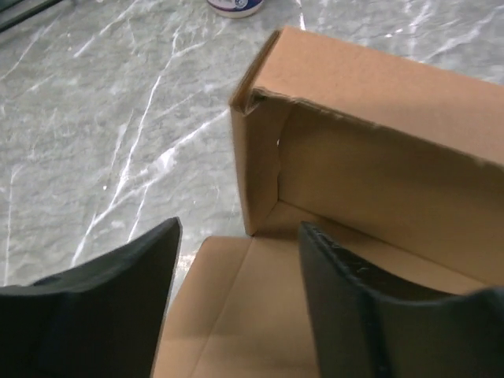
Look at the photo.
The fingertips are 51 mm off the table.
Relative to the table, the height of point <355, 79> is 133 mm.
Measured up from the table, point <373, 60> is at 132 mm.
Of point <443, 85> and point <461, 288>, point <461, 288> is lower.
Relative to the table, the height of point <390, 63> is 132 mm.
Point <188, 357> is 0 mm above the table.
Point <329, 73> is 133 mm above the table.
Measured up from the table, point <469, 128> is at 135 mm.
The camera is 197 mm above the table.
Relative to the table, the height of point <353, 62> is 132 mm.
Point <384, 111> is 135 mm above the table.
